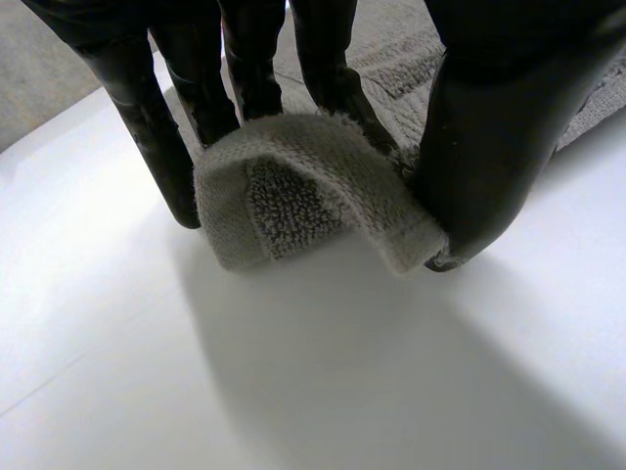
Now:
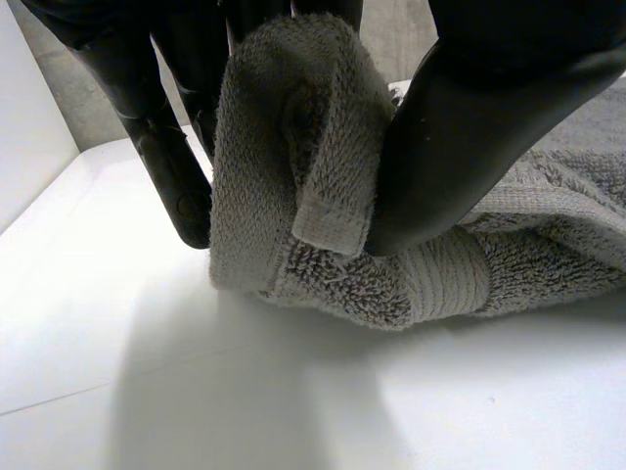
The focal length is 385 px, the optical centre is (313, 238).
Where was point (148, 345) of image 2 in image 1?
[118, 300]
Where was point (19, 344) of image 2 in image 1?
out of view
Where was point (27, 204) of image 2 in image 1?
out of view
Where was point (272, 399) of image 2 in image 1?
[260, 295]
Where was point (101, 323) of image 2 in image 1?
[64, 302]
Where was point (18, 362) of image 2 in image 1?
out of view
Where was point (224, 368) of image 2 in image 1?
[202, 288]
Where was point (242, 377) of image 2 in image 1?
[222, 288]
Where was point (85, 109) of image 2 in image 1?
out of view
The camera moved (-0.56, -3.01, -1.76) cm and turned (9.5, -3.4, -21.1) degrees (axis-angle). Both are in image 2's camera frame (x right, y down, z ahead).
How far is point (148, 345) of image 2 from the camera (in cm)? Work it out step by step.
In image 1: (118, 300)
Lens distortion: small
With the camera's turn undone = (118, 300) rotated by (-9.5, 3.4, 21.1) degrees = (120, 292)
Parallax in y = 292 - 345 = -53 px
Pixels from centre = 292 - 238 = 54 px
Depth = (focal length · move down - pixels from centre · move ahead) / parallax = (385 · (-3.01) - 54 · (-1.76)) / (-53) = (-1158.85 - (-95.04)) / (-53) = -1063.81 / (-53) = 20.1 cm
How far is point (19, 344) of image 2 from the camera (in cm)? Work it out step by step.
In image 1: out of view, so can't triangulate
Depth ≈ 21.5 cm
